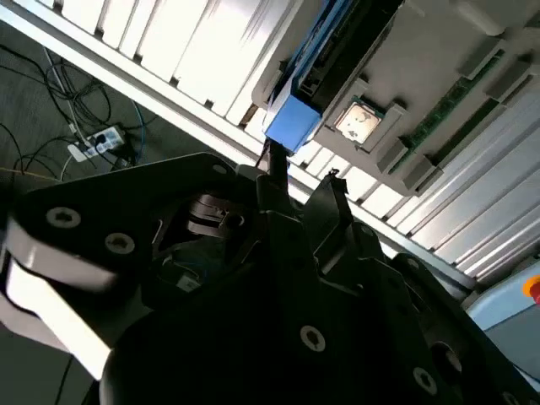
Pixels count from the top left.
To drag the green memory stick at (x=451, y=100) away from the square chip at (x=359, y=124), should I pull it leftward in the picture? no
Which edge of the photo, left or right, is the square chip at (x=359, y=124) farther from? left
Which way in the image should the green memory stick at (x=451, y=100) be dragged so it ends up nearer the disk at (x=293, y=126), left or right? left
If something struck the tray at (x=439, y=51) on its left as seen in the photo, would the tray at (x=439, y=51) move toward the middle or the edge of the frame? the edge
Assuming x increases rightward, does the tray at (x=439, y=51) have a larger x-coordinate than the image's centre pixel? yes
